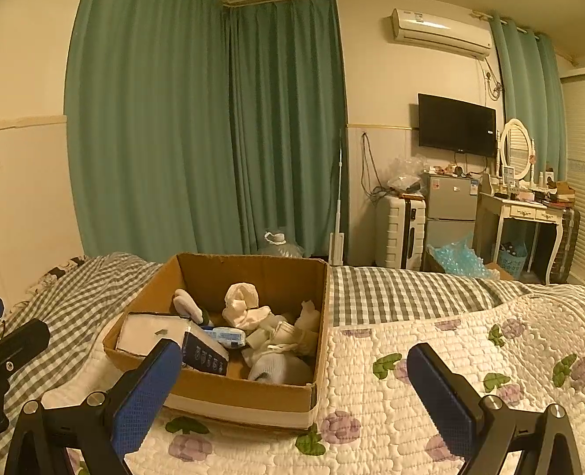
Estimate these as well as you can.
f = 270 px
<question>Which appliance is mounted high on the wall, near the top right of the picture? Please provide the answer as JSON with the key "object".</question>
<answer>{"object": "air conditioner"}</answer>
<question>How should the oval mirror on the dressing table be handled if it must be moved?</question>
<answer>Gently, by its frame, keeping it upright.</answer>
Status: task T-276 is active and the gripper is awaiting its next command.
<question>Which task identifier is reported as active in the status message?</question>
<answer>The active task is T-276.</answer>
<question>Can you tell me whether the spot at pixel x=204, y=356 or the spot at pixel x=161, y=59 is closer to the camera? Answer in a sentence.</question>
<answer>Looking at the spot at pixel x=204, y=356 and the spot at pixel x=161, y=59, what sits nearer the lens is the spot at pixel x=204, y=356.</answer>
<question>If I'm looking through this camera, how far away is the open brown cardboard box at pixel x=247, y=393, in centimetres? Answer in a sentence.</question>
<answer>Measured from the camera, the open brown cardboard box at pixel x=247, y=393 is 19.4 centimetres away.</answer>
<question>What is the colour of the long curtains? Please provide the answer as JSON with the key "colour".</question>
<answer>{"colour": "green"}</answer>
